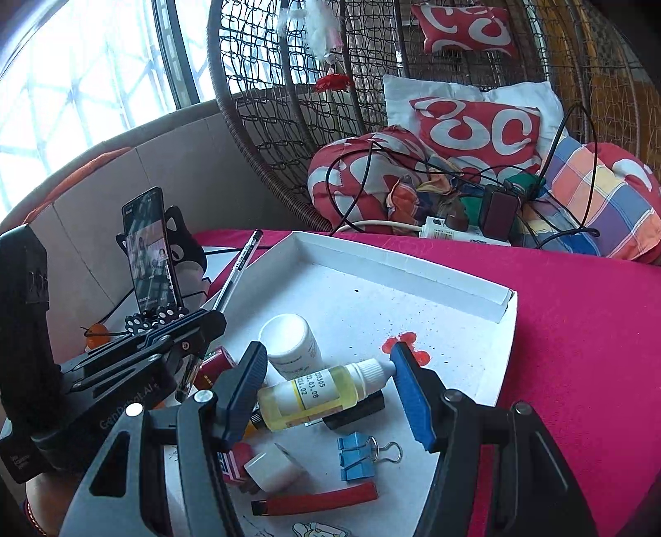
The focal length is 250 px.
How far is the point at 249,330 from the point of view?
0.817 ft

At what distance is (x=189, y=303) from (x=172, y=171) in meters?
0.32

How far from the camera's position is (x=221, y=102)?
322 mm

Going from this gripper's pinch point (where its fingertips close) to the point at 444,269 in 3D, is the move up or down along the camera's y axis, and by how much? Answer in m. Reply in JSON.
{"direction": "up", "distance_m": 0.044}

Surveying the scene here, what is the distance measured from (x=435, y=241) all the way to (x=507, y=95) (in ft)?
2.17

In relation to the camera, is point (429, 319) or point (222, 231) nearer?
point (429, 319)

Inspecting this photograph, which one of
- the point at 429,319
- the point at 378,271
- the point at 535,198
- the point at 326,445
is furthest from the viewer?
the point at 535,198

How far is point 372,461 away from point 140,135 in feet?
1.98

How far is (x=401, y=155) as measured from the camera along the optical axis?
1.362 ft

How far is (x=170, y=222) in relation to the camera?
260 mm

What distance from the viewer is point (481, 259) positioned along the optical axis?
0.25m

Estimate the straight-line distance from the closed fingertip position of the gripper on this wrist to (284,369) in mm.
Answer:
48

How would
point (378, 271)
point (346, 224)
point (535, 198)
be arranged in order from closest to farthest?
point (378, 271), point (346, 224), point (535, 198)

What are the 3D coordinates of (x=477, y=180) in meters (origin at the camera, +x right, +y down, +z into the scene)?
(0.357, -0.236, 0.499)

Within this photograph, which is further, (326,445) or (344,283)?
(344,283)

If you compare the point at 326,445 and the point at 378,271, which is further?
the point at 378,271

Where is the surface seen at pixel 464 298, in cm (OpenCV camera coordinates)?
(11.9, 1.7, 19.8)

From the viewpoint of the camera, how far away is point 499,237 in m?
0.27

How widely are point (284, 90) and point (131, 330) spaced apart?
553mm

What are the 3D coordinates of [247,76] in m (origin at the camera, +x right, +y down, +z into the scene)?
(-0.154, -0.392, 0.358)

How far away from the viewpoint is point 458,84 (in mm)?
548

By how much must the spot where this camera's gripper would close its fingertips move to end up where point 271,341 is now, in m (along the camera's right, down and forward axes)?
(-0.037, 0.004, 0.029)

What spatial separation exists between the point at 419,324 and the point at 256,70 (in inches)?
21.12

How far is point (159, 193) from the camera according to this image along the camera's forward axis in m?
0.24

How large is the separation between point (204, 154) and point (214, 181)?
70 millimetres

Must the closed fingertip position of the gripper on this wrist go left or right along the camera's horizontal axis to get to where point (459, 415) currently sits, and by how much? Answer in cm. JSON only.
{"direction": "right", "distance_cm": 3.7}

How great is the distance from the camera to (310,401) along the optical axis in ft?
0.31
